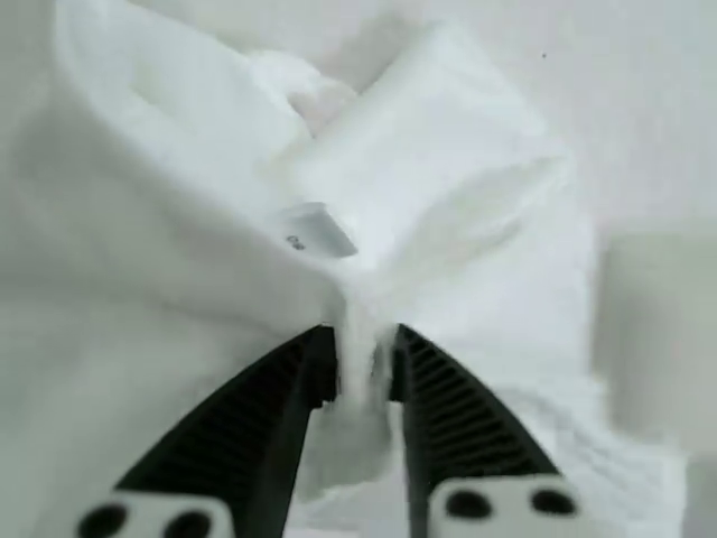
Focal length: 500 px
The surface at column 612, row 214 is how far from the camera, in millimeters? That's 161 millimeters.
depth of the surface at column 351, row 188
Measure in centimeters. The camera is 14.2 centimeters from the surface at column 351, row 188.
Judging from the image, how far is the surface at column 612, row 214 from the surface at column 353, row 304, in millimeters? About 88 millimeters, straight-line.
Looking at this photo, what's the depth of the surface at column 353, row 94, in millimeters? Close to 146 millimeters.
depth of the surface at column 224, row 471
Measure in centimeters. Somewhere near 8.3 centimeters.
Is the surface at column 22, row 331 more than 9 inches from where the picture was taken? no
